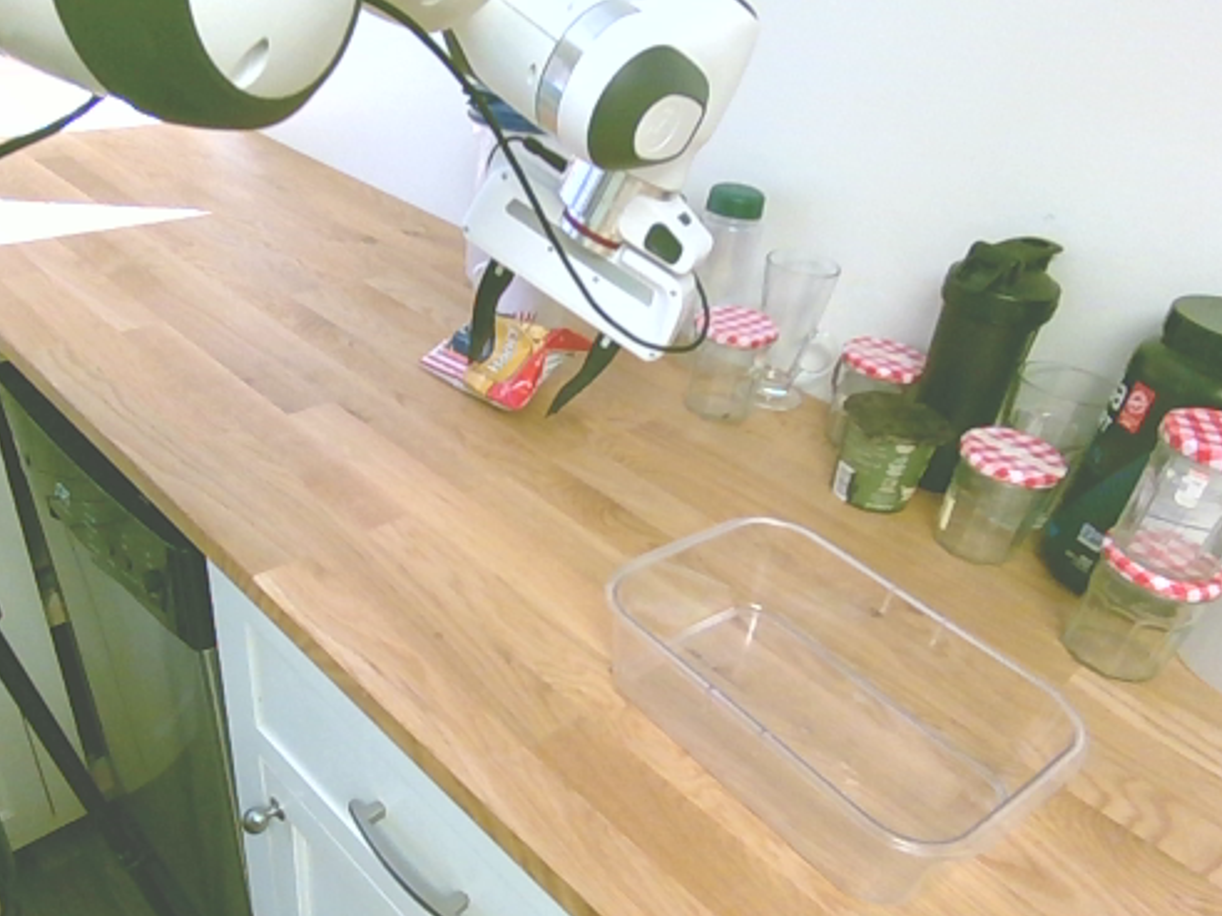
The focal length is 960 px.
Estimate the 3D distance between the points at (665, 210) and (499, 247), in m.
0.144
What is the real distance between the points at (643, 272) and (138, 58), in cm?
52.4
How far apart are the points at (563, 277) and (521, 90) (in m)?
0.171
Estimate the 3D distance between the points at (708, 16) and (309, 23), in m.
0.437
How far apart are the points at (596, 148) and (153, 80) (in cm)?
39.5
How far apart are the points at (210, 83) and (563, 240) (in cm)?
51.9
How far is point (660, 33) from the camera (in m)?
0.605
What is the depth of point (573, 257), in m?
0.779
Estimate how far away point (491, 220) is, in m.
0.791
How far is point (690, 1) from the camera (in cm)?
63.0
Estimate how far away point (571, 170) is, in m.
0.734
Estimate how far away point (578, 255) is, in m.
0.778
